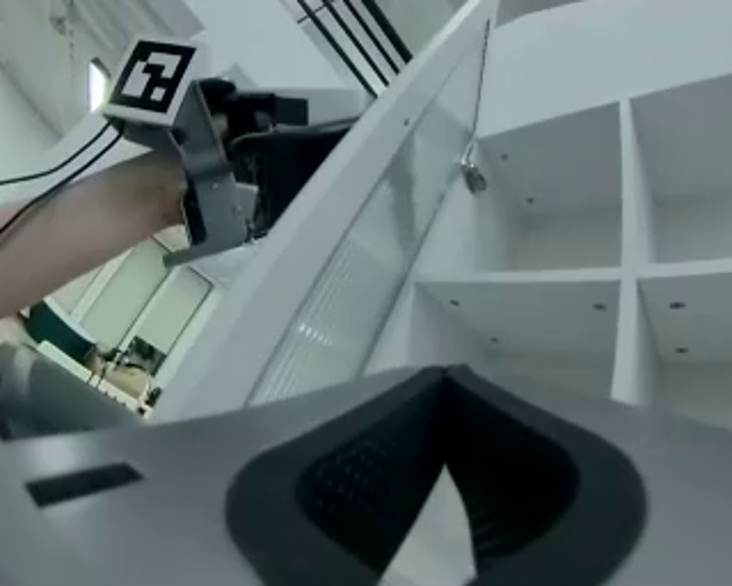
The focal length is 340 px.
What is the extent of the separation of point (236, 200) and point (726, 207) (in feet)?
2.307

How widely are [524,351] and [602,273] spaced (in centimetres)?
27.2

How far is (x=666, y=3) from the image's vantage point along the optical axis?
69.3cm

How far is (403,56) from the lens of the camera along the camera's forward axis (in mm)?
2210

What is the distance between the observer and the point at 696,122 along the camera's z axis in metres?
0.317

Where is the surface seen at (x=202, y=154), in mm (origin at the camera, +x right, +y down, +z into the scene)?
(-110, -83, 209)

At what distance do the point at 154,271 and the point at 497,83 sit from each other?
6682 mm

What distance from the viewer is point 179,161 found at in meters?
0.235

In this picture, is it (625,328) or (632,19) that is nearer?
(625,328)

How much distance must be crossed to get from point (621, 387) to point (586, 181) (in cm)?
45.9

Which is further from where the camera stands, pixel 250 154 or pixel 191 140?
pixel 250 154

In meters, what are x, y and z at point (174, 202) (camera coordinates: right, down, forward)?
(-0.146, -0.061, 0.249)

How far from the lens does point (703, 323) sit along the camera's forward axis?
0.875ft

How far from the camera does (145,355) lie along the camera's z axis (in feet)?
20.288

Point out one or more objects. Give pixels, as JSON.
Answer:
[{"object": "open door", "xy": [364, 207]}]

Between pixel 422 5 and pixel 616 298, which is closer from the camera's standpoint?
pixel 616 298

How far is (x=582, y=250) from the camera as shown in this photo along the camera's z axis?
559 millimetres

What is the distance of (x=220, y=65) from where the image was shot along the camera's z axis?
4.229 feet
